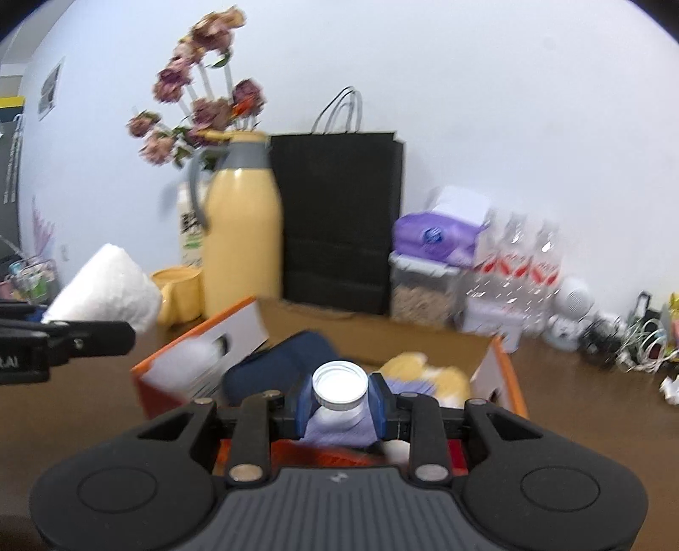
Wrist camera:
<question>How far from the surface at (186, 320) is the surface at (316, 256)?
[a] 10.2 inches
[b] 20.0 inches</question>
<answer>a</answer>
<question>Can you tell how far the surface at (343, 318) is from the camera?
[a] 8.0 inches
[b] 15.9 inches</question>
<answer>b</answer>
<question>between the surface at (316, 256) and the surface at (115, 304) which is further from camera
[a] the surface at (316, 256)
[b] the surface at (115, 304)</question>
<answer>a</answer>
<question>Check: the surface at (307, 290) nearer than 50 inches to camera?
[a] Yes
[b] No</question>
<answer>a</answer>
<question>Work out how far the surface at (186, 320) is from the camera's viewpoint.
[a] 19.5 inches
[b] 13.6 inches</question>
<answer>a</answer>
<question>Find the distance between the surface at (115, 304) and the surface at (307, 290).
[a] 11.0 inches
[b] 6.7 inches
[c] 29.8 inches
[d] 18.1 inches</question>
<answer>d</answer>
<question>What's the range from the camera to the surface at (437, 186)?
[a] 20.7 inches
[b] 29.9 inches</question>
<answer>a</answer>
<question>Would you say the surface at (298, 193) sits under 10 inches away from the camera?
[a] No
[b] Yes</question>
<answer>a</answer>
